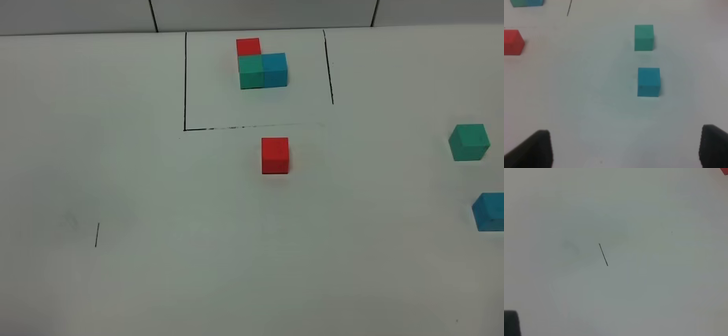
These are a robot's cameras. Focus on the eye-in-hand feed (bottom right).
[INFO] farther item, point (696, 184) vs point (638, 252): Point (696, 184).
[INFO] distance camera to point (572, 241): 43.0 cm.
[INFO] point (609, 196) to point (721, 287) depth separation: 8.9 cm.
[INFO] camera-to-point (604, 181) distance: 49.0 cm.
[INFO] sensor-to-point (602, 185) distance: 48.6 cm.
